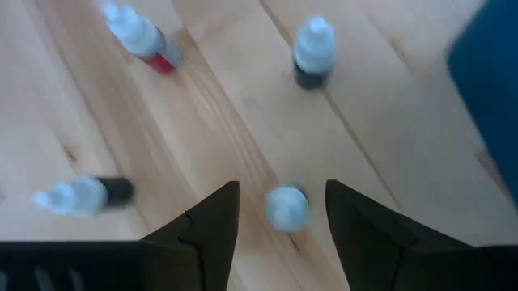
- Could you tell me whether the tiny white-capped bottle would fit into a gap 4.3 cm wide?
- Yes
